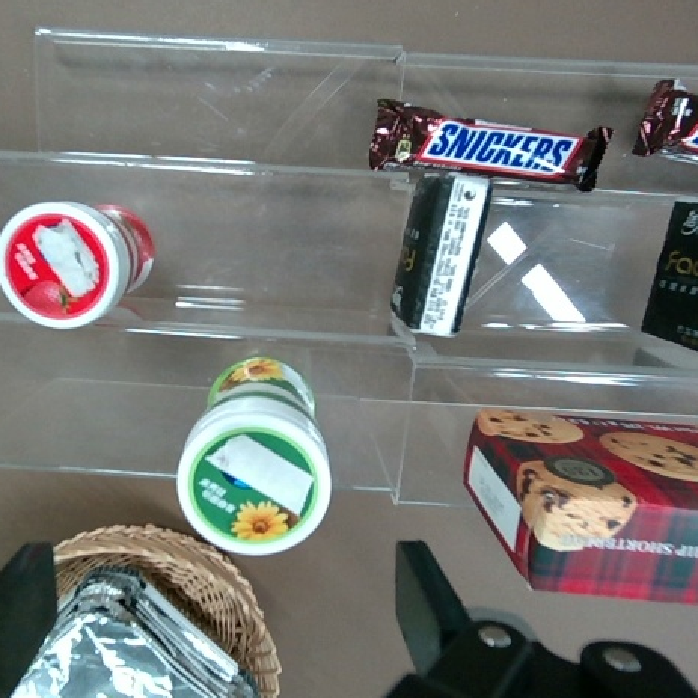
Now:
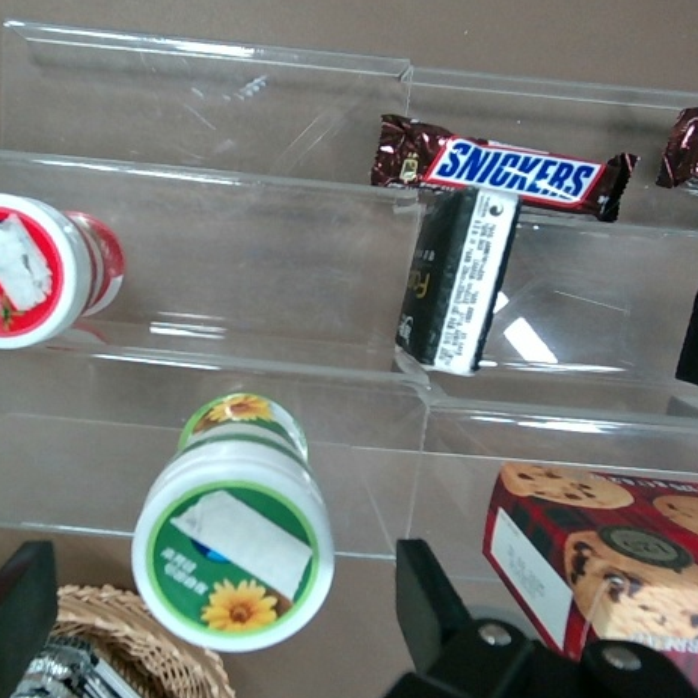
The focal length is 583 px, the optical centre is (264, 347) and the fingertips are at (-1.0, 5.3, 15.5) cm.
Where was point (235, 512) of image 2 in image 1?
[253, 451]
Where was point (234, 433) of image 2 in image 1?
[252, 391]
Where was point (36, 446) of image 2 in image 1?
[89, 406]
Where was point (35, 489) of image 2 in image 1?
[91, 440]
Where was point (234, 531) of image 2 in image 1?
[253, 465]
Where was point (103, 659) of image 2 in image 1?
[149, 584]
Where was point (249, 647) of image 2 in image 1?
[268, 551]
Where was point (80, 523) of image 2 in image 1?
[130, 468]
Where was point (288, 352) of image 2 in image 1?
[298, 319]
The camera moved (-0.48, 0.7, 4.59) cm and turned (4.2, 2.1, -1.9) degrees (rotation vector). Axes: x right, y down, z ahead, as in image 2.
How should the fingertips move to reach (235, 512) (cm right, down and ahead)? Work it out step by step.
In image 1: (253, 451)
Lens distortion: small
Without the rotation = (253, 451) rotated by (-4.2, -2.1, 1.9) degrees = (227, 495)
Parallax in y = 495 − 512 = -17 px
Pixels from centre = 495 − 347 = 148 px
Depth = (focal length × move down − pixels from centre × move ahead) ÷ parallax = (583 × 0.7 − 148 × 4.59) ÷ (-17) = (408.1 − 679.32) ÷ (-17) = -271.22 ÷ (-17) = 16.0 cm
Right of the camera = (x − centre x) × depth ÷ focal length = (235 − 264) × 16.0 ÷ 583 = -0.8 cm
Down from the camera = (y − centre y) × depth ÷ focal length = (512 − 347) × 16.0 ÷ 583 = 4.5 cm
Offset = (right, down, depth) − fingertips = (-0.8, 4.5, 16.0) − (-1.0, 5.3, 15.5) = (0.2, -0.8, 0.5) cm
Between the fingers? maybe
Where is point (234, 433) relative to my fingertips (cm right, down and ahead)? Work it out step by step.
In image 1: (252, 391)
Lens distortion: small
Without the rotation = (252, 391) rotated by (-4.2, -2.1, 1.9) degrees = (228, 434)
Parallax in x = 228 − 234 = -6 px, too small to triangulate
Depth ≈ 17.8 cm
Right of the camera = (x − centre x) × depth ÷ focal length = (234 − 264) × 17.8 ÷ 583 = -0.9 cm
Down from the camera = (y − centre y) × depth ÷ focal length = (433 − 347) × 17.8 ÷ 583 = 2.6 cm
Offset = (right, down, depth) − fingertips = (-0.9, 2.6, 17.8) − (-1.0, 5.3, 15.5) = (0.1, -2.7, 2.3) cm
Between the fingers? no
